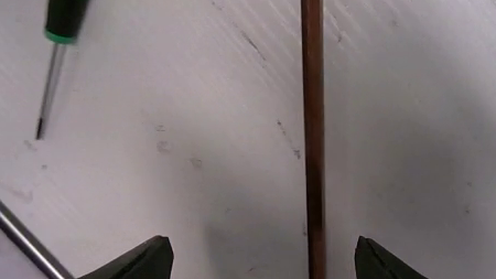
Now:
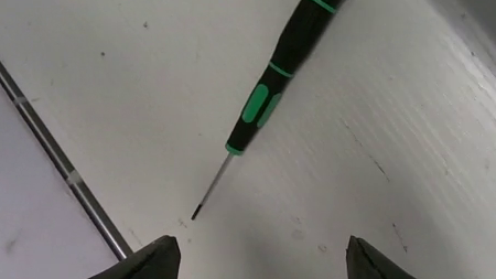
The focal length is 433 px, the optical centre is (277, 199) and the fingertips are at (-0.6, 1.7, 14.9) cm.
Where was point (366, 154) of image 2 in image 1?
[229, 23]
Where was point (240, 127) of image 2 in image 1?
[56, 1]
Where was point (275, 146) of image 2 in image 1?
[112, 25]
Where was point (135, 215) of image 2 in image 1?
out of view
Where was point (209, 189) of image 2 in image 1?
[45, 96]
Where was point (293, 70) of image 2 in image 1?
out of view
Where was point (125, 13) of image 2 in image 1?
out of view
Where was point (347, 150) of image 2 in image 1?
[204, 20]
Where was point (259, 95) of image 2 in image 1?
out of view
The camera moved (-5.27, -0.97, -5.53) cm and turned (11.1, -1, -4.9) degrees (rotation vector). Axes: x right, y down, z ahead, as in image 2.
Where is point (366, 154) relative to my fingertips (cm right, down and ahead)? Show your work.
Same point in image 1: (229, 23)
Lens distortion: small
Corrected for the turn = (229, 23) rotated by (-11.1, 1, 4.9) degrees = (250, 112)
Parallax in x = 250 − 366 = -116 px
Pixels from centre = 250 − 277 = -27 px
Depth = (focal length × move right − pixels from centre × move ahead) / parallax = (433 × (-5.27) − (-27) × (-5.53)) / (-116) = (-2281.91 − 149.31) / (-116) = -2431.22 / (-116) = 21.0 cm
Right of the camera = (x − centre x) × depth / focal length = (366 − 277) × 21.0 / 433 = 4.3 cm
Down from the camera = (y − centre y) × depth / focal length = (154 − 199) × 21.0 / 433 = -2.2 cm
Offset = (right, down, depth) − fingertips = (4.3, -2.2, 21.0) − (-0.6, 1.7, 14.9) = (4.9, -3.9, 6.1) cm
Is that point where the fingertips would close? no
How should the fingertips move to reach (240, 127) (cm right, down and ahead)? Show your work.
Same point in image 1: (56, 1)
Lens distortion: small
Corrected for the turn = (56, 1) rotated by (-11.1, 1, 4.9) degrees = (93, 80)
Parallax in x = 93 − 240 = -147 px
Pixels from centre = 93 − 277 = -184 px
Depth = (focal length × move right − pixels from centre × move ahead) / parallax = (433 × (-5.27) − (-184) × (-5.53)) / (-147) = (-2281.91 − 1017.52) / (-147) = -3299.43 / (-147) = 22.4 cm
Right of the camera = (x − centre x) × depth / focal length = (240 − 277) × 22.4 / 433 = -1.9 cm
Down from the camera = (y − centre y) × depth / focal length = (127 − 199) × 22.4 / 433 = -3.7 cm
Offset = (right, down, depth) − fingertips = (-1.9, -3.7, 22.4) − (-0.6, 1.7, 14.9) = (-1.3, -5.4, 7.5) cm
Is that point where the fingertips would close? no
